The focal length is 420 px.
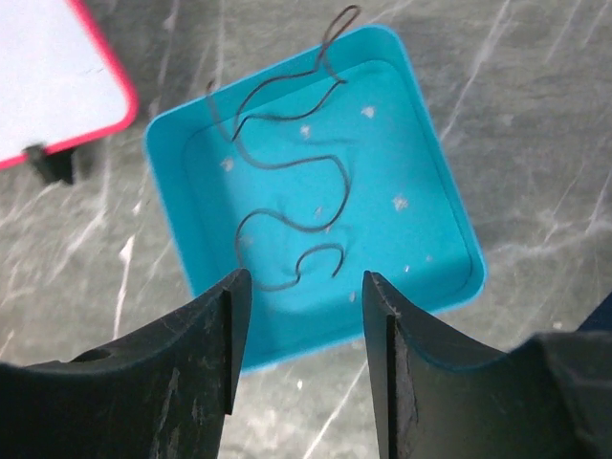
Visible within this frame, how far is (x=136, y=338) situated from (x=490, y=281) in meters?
0.263

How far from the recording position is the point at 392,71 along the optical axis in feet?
1.000

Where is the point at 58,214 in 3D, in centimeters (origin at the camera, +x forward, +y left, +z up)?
(36.6, 21.4, 1.3)

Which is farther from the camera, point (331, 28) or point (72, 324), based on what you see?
point (72, 324)

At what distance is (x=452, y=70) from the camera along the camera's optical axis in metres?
0.300

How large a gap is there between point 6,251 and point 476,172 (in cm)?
40.3

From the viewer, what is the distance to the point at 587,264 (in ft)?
0.917

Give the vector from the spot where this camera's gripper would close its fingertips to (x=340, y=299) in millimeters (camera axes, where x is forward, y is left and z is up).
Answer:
(163, -26, -35)

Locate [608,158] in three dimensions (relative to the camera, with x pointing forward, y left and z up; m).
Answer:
(0.278, -0.211, 0.050)

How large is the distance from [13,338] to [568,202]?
1.529 ft

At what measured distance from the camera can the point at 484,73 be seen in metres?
0.295

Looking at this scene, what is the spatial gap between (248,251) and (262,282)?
0.026 meters

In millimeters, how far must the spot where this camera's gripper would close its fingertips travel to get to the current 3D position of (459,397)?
101

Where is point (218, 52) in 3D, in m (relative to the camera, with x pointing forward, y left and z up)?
(0.338, 0.071, 0.144)

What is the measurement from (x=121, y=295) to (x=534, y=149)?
34.2 centimetres

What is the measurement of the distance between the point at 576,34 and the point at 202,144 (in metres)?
0.288

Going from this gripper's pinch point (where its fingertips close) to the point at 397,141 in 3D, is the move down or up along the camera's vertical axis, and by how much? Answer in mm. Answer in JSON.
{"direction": "up", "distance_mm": 83}

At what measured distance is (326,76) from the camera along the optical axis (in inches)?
12.28

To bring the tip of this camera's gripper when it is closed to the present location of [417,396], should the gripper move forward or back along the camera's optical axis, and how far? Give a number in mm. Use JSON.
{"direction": "back", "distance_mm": 86}

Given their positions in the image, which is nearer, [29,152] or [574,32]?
[574,32]

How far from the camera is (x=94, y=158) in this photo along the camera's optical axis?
360mm

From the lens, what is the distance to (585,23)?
0.282m

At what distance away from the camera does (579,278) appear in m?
0.280

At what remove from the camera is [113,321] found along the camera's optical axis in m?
0.354

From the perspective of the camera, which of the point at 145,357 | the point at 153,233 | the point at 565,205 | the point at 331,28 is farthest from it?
the point at 153,233

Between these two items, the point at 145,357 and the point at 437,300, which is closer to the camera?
the point at 145,357

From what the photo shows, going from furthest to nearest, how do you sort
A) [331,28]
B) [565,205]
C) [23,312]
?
[23,312] → [331,28] → [565,205]
